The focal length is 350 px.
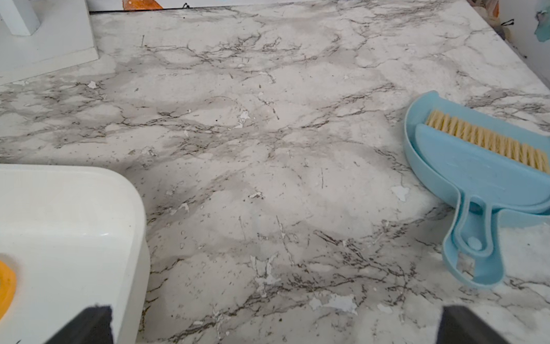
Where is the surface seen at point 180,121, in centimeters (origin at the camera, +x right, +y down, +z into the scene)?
(-9.6, -4.9, 34.6)

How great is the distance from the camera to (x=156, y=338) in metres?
0.238

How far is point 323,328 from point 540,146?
0.259m

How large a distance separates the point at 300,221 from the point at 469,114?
205 mm

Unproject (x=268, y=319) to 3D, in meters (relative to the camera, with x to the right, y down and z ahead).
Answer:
(-0.004, 0.091, 0.247)

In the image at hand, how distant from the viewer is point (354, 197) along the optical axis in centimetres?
30.2

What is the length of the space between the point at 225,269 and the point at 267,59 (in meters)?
0.239

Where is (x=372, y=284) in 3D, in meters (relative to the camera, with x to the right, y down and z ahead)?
(0.070, 0.073, 0.262)

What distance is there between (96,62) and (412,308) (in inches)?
15.51

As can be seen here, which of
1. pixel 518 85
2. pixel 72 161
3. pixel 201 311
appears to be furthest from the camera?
pixel 518 85

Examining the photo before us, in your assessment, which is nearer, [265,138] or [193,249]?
[193,249]

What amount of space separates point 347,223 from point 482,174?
120mm

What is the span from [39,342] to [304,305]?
0.175 metres

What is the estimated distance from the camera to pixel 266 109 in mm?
357

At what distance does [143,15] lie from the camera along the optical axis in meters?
0.448

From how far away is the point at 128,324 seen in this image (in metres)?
0.199

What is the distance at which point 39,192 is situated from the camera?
0.245 metres

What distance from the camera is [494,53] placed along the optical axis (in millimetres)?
421

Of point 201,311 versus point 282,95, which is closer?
point 201,311

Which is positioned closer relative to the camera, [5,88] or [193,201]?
[193,201]

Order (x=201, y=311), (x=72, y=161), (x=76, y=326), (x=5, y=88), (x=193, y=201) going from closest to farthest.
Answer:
(x=76, y=326) → (x=201, y=311) → (x=193, y=201) → (x=72, y=161) → (x=5, y=88)

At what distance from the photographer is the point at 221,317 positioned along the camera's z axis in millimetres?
247

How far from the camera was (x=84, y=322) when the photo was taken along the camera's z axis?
0.088 m
